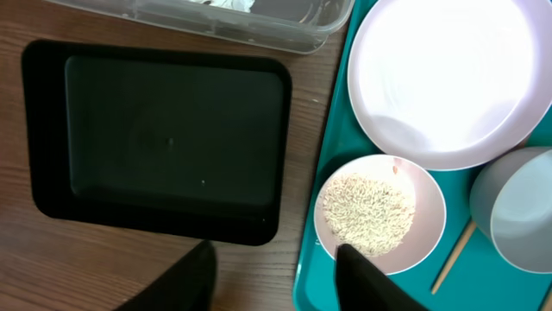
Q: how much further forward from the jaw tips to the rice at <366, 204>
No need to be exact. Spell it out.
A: Seventeen centimetres.
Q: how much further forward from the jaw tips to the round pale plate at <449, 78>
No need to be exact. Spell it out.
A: Twenty-one centimetres.
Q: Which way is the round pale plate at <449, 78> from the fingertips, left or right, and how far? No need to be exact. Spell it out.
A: Right: seventeen centimetres.
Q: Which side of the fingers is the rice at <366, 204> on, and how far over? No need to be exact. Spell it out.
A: Right: nine centimetres.
